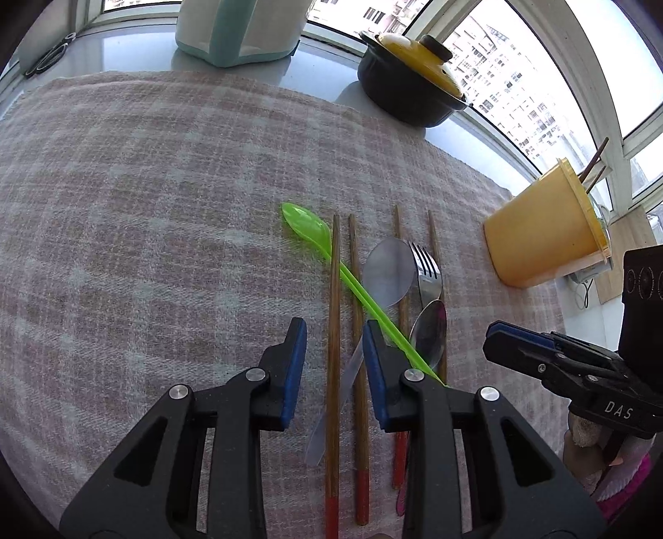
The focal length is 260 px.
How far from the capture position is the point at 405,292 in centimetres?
17.3

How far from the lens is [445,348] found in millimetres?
178

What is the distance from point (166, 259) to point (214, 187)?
57 mm

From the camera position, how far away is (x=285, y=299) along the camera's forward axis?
144 millimetres

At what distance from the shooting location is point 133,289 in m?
0.107

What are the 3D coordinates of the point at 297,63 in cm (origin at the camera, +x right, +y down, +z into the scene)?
(-4.7, -26.6, 26.6)

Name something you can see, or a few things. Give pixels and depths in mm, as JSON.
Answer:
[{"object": "checked cloth", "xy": [145, 216], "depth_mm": 123}]

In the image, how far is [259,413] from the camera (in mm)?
64

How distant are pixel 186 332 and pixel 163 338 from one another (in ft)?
0.045

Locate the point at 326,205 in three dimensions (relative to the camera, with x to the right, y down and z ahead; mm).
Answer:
(-4, -41, 183)

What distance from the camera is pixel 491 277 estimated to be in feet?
0.816

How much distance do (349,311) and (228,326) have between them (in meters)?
0.074

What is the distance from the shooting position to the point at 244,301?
13.3 centimetres

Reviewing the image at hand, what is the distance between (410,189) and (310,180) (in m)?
0.107

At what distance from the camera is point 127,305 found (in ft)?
0.335

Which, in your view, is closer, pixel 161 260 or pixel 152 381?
pixel 152 381

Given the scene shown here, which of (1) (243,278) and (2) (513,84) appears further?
(2) (513,84)

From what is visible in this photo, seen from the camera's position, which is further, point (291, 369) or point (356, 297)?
point (356, 297)
